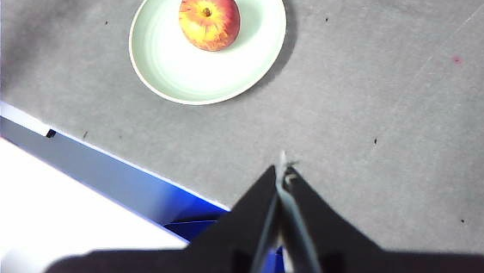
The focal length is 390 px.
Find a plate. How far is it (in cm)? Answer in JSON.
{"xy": [173, 67], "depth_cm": 48.4}
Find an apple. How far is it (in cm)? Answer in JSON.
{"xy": [208, 18], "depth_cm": 43.6}
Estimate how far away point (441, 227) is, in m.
0.38
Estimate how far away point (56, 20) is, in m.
0.54
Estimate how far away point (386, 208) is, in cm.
39.8
